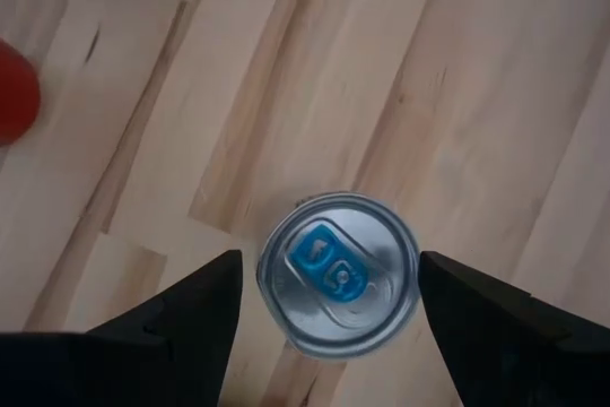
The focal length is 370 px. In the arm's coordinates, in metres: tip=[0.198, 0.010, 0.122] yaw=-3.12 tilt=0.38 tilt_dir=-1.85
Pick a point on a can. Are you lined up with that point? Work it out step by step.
Can: pixel (339, 258)
Where the gripper would land: (331, 265)
Offset right in the picture: about 0.002 m
Offset up in the picture: about 0.003 m
Picture right, in the arm's axes = (cos(yaw), sin(yaw)) = (cos(-3.12), sin(-3.12)) = (-1.000, -0.022)
Picture up, in the arm's axes = (-sin(yaw), cos(yaw)) = (0.022, -1.000)
Move = offset right * picture right + offset up * picture up = 0.002 * (-1.000, -0.022) + 0.003 * (0.022, -1.000) = (-0.002, -0.003) m
Goal = tip + move = (0.198, 0.010) + (-0.002, -0.003) = (0.196, 0.007) m
Distance to move = sqrt((-0.002)^2 + (-0.003)^2) = 0.004 m
Lined up (within 0.02 m)? 0.004 < 0.02, so yes
